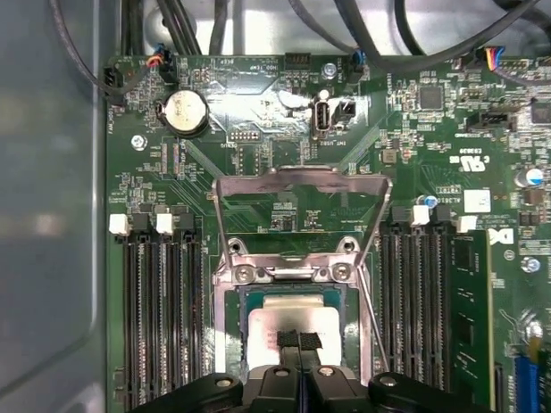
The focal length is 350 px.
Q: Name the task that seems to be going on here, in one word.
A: Assembly
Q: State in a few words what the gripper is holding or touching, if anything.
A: Possibly the processor; contact is unclear
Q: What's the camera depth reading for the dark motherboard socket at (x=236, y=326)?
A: 17.1 cm
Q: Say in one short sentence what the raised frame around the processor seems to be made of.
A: It seems to be made of shiny metal.
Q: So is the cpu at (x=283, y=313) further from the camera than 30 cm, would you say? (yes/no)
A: no
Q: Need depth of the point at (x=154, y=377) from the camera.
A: 16.9 cm
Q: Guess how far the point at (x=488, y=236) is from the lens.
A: 14.4 cm
